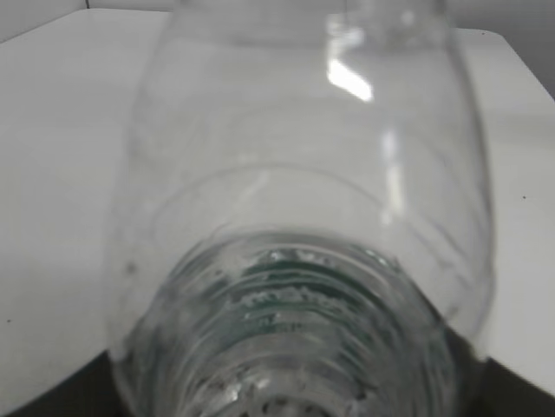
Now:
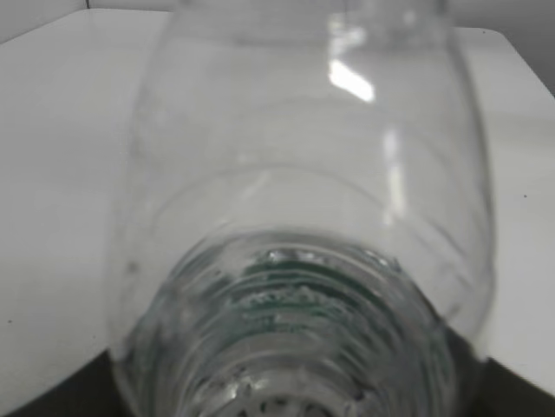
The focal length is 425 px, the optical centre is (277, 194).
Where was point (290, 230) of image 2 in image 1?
[290, 230]
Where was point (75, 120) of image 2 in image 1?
[75, 119]
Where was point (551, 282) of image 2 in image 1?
[552, 283]
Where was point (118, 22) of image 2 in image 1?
[118, 21]
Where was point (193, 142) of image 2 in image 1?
[194, 142]
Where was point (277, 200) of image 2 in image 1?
[277, 200]
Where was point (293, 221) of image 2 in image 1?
[294, 221]
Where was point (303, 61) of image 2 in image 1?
[304, 61]
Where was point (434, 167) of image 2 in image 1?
[435, 168]
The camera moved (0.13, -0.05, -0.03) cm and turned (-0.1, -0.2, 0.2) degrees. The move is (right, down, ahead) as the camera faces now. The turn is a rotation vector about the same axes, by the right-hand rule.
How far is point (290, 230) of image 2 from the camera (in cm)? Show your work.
Match in image 1: (290, 230)
Lens distortion: small
Corrected for the turn = (290, 230) rotated by (0.1, 0.2, -0.2) degrees = (292, 229)
Parallax in x = 292 − 290 = 2 px, too small to triangulate
Depth ≈ 23.3 cm
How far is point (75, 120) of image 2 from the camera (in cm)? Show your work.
Match in image 1: (75, 119)
Lens distortion: small
Corrected for the turn = (75, 119) rotated by (0.1, 0.2, -0.2) degrees = (76, 119)
Parallax in x = 76 − 75 = 1 px, too small to triangulate
Depth ≈ 34.1 cm
